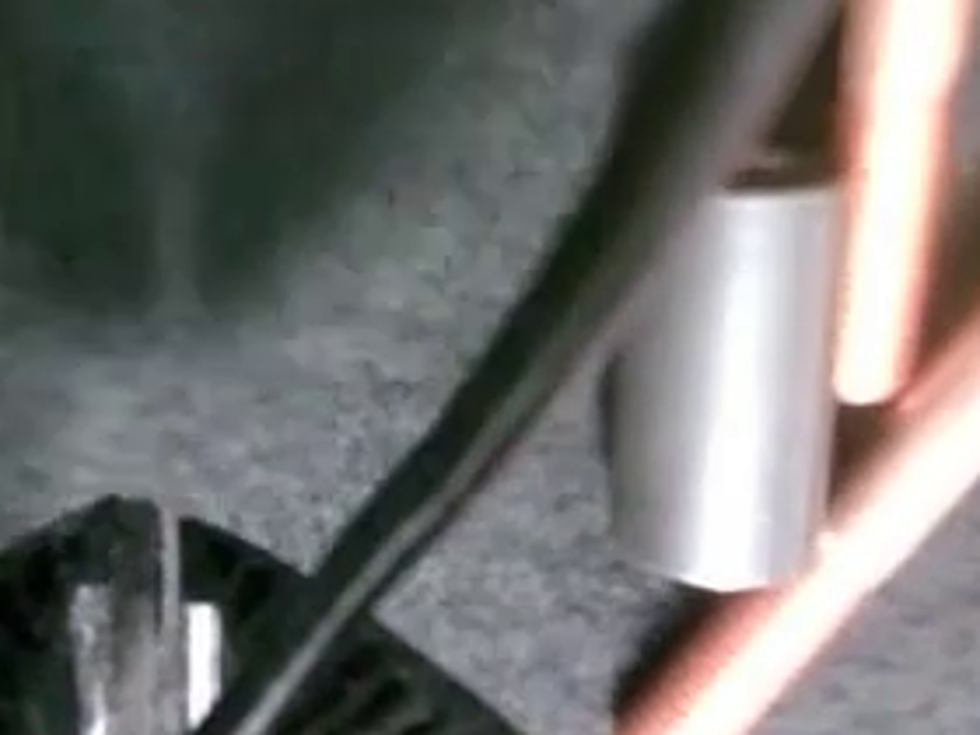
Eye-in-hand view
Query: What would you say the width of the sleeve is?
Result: About 1.8 centimetres, judging by the image.
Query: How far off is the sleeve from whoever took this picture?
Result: Maybe 12.6 centimetres.
